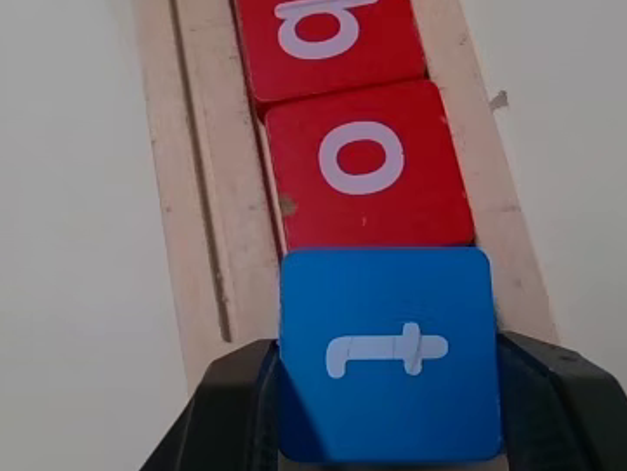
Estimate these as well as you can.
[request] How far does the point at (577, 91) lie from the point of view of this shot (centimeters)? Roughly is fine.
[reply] 14cm.
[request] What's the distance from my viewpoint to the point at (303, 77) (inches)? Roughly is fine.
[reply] 5in.
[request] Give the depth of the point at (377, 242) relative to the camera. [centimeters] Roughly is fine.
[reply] 12cm.
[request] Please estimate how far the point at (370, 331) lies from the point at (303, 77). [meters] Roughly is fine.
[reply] 0.06m.
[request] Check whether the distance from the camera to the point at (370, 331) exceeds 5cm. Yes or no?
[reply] Yes.
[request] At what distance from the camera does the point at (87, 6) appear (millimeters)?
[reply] 153mm.
